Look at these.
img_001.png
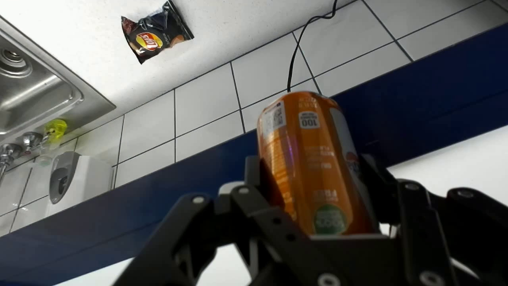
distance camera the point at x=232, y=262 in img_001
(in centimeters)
52.1 centimetres
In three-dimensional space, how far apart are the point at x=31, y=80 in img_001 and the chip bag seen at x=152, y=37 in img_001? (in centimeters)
49.7 centimetres
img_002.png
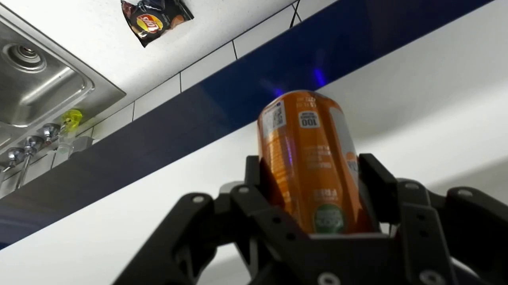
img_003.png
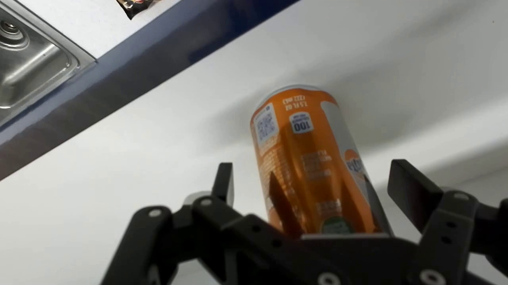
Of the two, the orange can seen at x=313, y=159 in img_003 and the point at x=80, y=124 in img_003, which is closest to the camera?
the orange can seen at x=313, y=159 in img_003
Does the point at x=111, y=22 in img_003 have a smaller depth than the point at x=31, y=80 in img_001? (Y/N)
Y
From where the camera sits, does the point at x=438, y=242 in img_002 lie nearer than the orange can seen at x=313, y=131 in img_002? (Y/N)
Y
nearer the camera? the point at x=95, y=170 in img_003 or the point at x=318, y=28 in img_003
the point at x=318, y=28 in img_003
